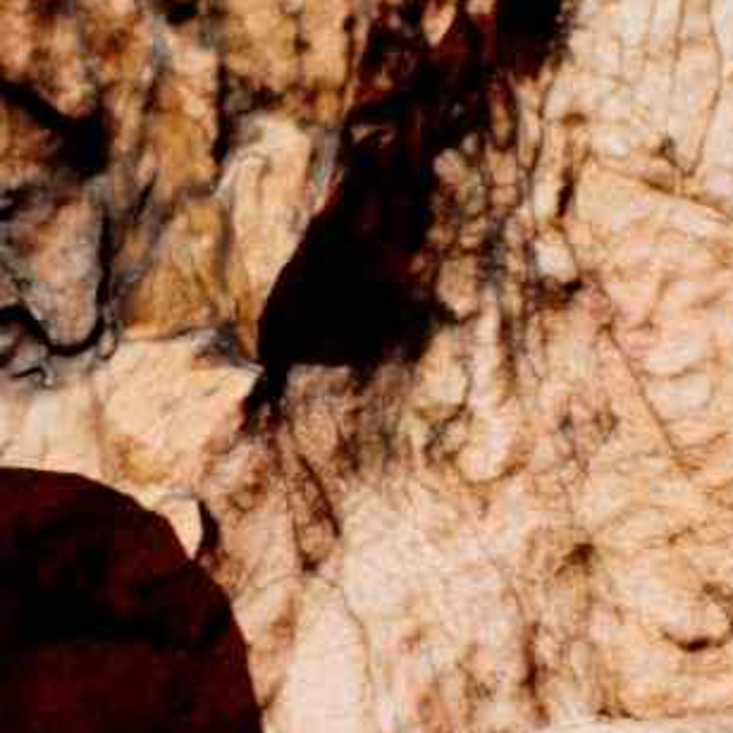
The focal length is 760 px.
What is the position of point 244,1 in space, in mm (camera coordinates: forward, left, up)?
(12146, 1829, 5100)

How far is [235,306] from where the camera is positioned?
475 inches

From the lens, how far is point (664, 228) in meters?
14.1

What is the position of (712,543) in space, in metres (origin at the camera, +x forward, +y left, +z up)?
(11.99, -5.33, -2.83)

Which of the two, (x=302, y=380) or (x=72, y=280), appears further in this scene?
(x=72, y=280)

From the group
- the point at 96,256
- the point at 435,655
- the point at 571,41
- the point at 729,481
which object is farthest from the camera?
the point at 571,41

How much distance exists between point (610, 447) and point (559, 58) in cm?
679

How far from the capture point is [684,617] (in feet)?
37.4

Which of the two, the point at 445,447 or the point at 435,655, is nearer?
the point at 435,655

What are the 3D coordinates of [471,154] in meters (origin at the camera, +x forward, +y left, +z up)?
(12.93, -1.57, 3.14)

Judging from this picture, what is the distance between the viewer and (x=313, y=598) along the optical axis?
33.3 feet

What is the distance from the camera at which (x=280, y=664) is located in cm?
903

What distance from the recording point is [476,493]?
12.2 metres

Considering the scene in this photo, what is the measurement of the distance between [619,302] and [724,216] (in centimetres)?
289

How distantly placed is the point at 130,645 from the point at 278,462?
3.67m

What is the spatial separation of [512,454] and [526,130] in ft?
17.5

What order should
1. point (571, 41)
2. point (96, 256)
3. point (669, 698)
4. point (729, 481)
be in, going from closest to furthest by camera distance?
point (669, 698) → point (729, 481) → point (96, 256) → point (571, 41)

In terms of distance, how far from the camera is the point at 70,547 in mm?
10091

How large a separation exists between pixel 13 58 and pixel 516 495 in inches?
418

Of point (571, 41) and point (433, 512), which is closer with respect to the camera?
point (433, 512)

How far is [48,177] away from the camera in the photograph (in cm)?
1323

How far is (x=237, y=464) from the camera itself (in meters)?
10.8

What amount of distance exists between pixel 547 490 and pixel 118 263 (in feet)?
26.5
